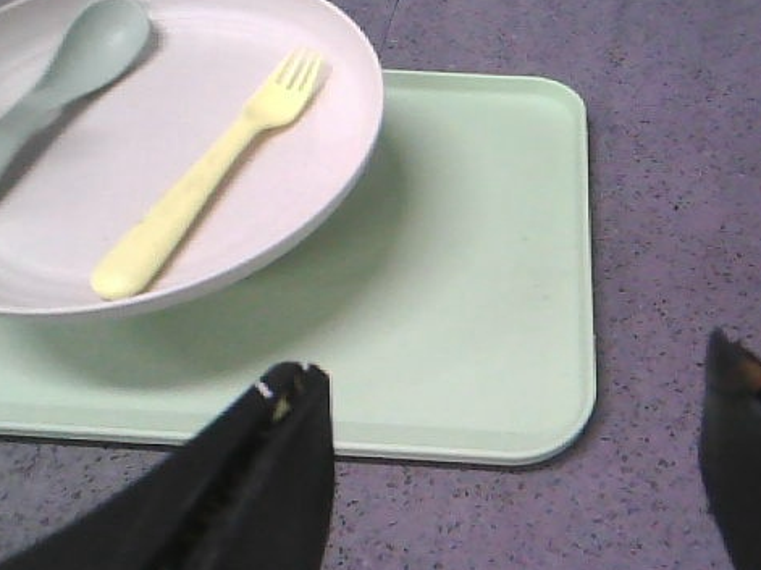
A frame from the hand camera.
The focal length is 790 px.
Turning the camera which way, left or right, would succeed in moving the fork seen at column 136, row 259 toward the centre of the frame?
left
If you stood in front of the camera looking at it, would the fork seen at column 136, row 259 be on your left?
no
